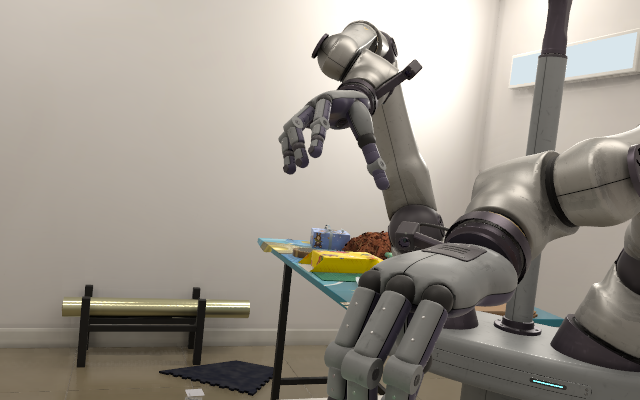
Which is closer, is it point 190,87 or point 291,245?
point 291,245

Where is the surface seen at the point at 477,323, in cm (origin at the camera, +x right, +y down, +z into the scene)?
(30.8, 24.2, 110.4)

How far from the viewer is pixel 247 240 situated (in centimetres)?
321.5

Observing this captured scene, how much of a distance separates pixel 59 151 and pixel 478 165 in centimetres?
248.6

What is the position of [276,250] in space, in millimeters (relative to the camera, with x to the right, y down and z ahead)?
(-169, 197, 2197)

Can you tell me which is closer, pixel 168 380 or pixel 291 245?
pixel 291 245

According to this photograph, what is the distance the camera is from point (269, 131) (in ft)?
10.481

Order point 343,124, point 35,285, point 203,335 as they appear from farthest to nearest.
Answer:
point 203,335 > point 35,285 > point 343,124

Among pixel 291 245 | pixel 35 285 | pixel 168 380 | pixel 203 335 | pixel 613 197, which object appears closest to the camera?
pixel 613 197

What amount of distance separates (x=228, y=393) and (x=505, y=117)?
226.7 centimetres

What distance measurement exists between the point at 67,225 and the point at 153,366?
84.6cm

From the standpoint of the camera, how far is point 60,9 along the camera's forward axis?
9.157 ft

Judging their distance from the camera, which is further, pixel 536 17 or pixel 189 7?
pixel 536 17

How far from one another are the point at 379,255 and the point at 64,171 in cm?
170.6

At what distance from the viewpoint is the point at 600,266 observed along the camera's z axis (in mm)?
2698

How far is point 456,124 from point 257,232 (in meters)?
1.439

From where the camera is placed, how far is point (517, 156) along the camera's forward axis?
3329mm

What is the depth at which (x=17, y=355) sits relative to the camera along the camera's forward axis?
277.1 centimetres

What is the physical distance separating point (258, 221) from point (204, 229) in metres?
0.307

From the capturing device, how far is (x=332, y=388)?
0.340 meters

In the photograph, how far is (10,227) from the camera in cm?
281.4

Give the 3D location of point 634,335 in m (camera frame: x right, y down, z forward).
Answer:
(0.512, 0.221, 0.918)

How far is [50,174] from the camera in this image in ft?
9.348
